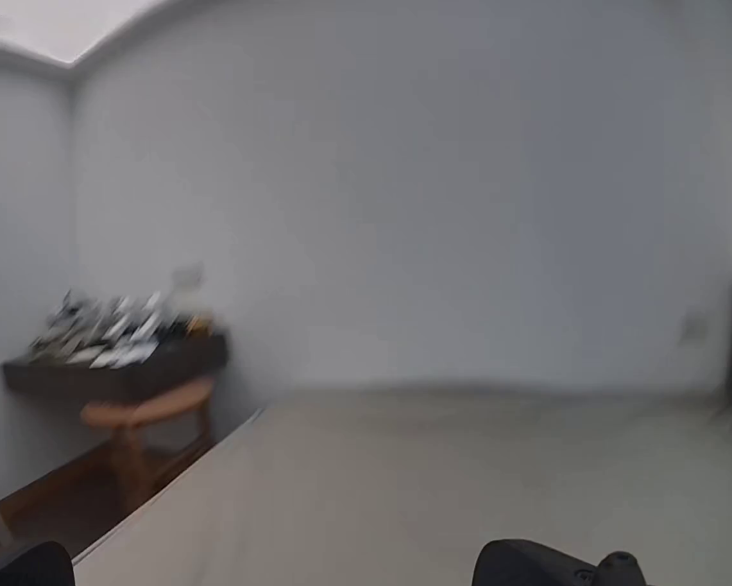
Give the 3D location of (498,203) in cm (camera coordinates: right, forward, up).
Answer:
(48.9, 128.7, 33.5)

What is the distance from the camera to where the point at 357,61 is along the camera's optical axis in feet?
4.335

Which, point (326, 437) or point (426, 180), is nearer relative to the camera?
point (326, 437)

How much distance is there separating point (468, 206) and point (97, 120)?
1.910 meters

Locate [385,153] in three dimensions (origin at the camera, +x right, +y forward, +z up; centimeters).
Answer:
(9.0, 133.8, 52.3)

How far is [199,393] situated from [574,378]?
1.383 m

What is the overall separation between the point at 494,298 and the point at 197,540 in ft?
3.920

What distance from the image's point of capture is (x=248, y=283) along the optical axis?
4.785 feet

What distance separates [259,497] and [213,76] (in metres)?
1.695

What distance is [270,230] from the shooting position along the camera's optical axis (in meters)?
1.430

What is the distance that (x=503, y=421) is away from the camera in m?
1.061

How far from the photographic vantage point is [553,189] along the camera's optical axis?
4.093ft

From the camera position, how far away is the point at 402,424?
1.074 metres

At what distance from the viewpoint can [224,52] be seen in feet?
4.590

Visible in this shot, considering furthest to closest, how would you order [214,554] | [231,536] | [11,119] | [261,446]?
[11,119] > [261,446] > [231,536] > [214,554]

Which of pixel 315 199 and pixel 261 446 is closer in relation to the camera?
pixel 261 446

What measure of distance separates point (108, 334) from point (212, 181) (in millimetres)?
787

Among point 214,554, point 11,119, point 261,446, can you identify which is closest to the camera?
point 214,554

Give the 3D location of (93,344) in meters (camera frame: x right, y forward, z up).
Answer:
(-1.111, 1.198, -0.174)

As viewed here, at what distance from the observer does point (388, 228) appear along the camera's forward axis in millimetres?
1358

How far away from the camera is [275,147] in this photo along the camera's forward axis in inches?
55.23

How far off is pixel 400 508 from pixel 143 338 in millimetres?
1016

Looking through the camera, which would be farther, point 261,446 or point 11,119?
point 11,119
